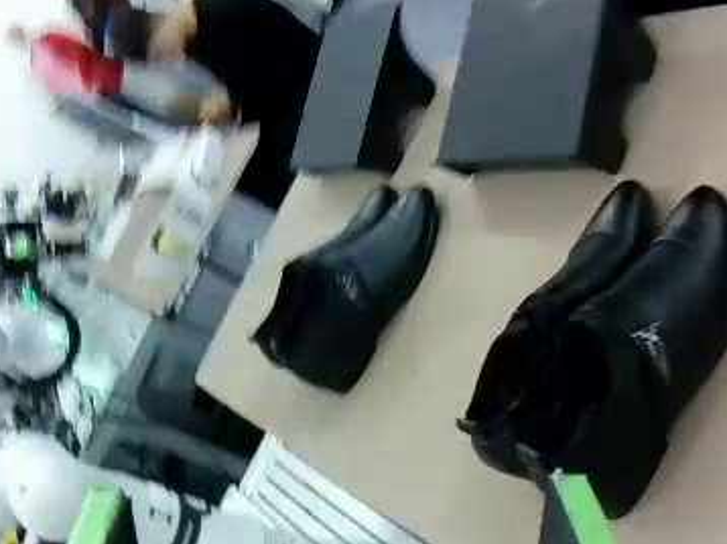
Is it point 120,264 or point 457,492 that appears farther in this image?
point 120,264

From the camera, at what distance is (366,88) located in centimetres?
100.6

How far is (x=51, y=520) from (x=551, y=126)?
749mm

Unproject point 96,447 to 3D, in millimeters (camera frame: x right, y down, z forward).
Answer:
(-748, 493, 1939)

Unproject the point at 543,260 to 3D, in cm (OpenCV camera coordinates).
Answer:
(17.7, -1.2, 71.2)

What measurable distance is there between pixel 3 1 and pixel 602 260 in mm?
5180

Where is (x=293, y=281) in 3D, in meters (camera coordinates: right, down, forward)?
(-0.083, 0.011, 0.876)

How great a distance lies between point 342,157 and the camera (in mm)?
1015

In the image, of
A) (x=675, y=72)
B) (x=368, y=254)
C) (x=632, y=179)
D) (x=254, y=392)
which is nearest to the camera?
(x=632, y=179)

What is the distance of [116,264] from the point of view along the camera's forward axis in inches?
94.05

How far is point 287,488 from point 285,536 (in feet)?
0.271

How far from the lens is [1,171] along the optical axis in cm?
468.2

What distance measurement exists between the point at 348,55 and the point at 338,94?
0.213 feet

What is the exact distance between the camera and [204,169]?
217.1 centimetres

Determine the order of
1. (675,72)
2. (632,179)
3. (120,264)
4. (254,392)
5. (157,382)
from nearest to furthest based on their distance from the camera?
(632,179) < (675,72) < (254,392) < (157,382) < (120,264)

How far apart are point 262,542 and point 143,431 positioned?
1113mm

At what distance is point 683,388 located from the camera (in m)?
0.486

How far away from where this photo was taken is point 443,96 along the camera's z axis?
1.021 metres

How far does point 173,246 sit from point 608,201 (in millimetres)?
1585

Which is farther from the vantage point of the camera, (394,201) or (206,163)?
(206,163)

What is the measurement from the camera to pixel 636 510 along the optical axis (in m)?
0.496

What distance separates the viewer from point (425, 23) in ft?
11.034

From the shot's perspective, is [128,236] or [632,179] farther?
[128,236]
